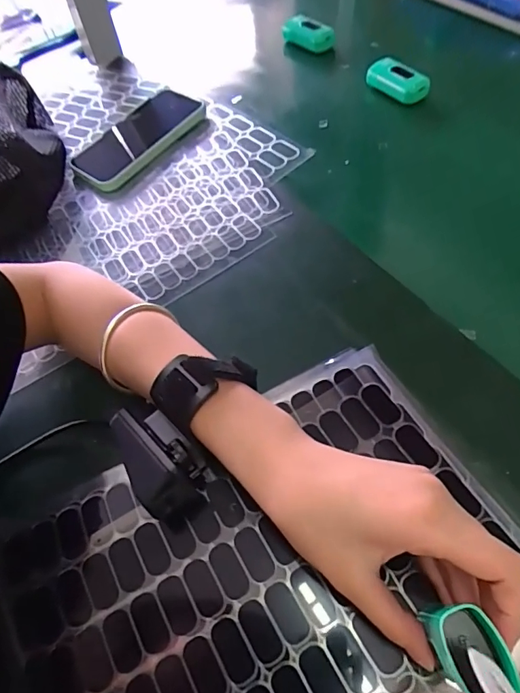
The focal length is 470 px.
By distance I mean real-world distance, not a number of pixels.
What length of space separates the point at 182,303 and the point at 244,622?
23.8 centimetres

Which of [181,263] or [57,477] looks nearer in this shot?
[57,477]

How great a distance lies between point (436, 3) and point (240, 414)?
686mm

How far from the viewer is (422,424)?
11.70 inches

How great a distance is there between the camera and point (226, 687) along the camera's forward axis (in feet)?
0.771

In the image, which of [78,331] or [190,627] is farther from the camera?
[78,331]

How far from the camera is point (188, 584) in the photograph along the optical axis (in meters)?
0.263

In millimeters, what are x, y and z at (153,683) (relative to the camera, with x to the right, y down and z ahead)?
(-55, 174, 239)

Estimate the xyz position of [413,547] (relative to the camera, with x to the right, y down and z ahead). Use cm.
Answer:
(6.6, 8.6, 19.8)

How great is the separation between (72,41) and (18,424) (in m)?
0.532

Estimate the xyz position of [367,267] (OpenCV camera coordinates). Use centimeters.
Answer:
(8.6, -6.3, 37.7)

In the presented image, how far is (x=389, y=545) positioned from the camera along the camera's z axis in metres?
0.204

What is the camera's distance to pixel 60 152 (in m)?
0.470

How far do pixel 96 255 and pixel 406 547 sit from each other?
35.8cm

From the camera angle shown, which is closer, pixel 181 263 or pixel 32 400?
pixel 32 400

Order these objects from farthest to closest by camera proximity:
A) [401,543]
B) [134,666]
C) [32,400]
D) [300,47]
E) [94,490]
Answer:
[300,47]
[32,400]
[94,490]
[134,666]
[401,543]

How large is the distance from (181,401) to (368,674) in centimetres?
16.9

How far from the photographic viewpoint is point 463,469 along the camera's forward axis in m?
0.285

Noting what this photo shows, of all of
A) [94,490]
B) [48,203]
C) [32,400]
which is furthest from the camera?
[48,203]

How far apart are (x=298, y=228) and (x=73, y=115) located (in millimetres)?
328

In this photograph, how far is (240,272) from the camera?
0.401 meters

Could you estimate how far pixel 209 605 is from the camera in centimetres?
25.6

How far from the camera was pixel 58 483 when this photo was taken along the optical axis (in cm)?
31.2
